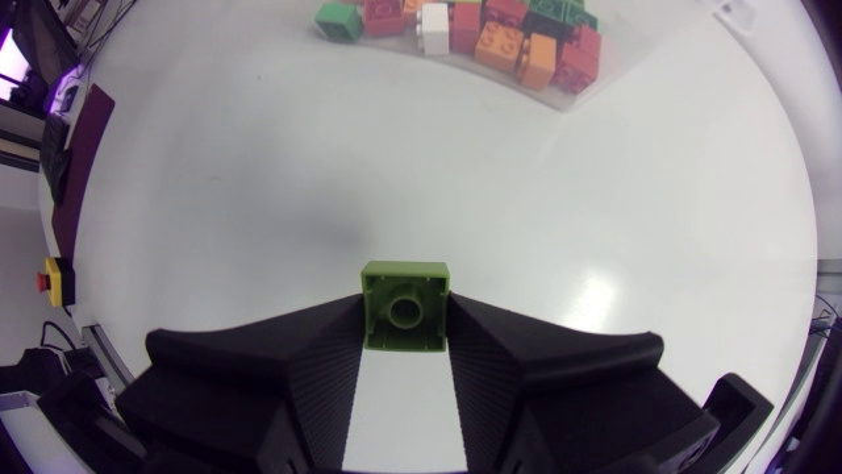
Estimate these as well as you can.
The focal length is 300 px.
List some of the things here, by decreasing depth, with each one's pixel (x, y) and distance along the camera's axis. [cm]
- red toy brick: [380, 17]; 17.3 cm
- white toy brick: [432, 28]; 16.8 cm
- orange toy brick: [536, 69]; 16.5 cm
- orange toy brick: [497, 46]; 16.1 cm
- red toy brick: [466, 29]; 15.6 cm
- red toy brick: [576, 69]; 14.2 cm
- red toy brick: [583, 37]; 11.3 cm

